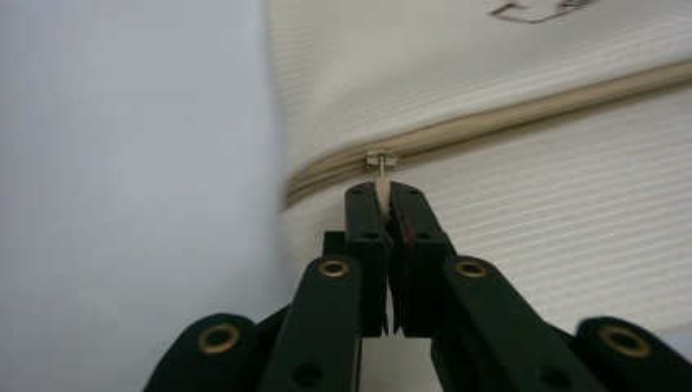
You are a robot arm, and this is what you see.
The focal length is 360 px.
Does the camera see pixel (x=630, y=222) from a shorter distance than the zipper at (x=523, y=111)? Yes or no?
Yes
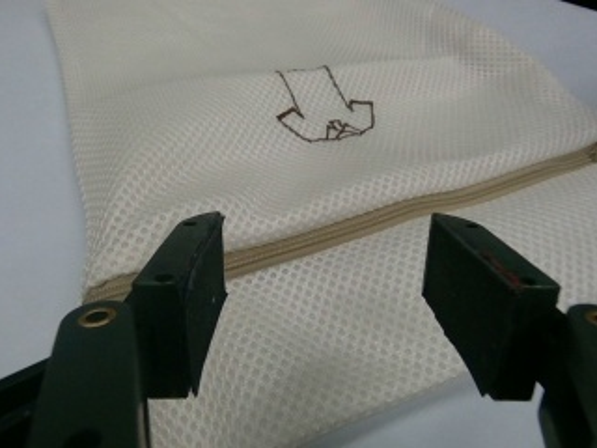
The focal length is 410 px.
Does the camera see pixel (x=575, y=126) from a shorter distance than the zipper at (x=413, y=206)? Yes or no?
No
